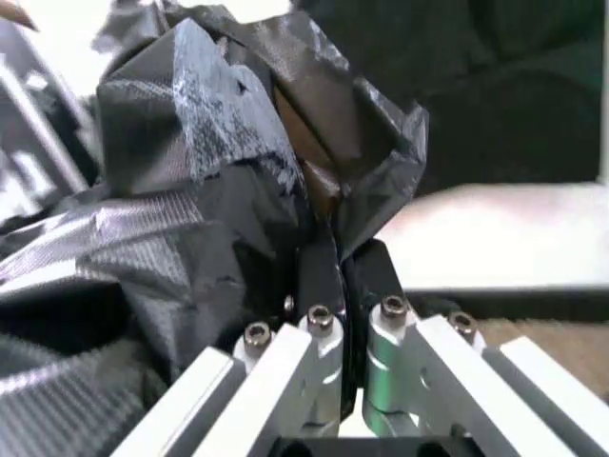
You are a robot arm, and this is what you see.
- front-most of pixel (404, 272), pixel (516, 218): pixel (516, 218)
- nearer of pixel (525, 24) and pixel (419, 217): pixel (525, 24)
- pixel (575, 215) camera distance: 39.8 centimeters
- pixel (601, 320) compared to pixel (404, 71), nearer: pixel (404, 71)
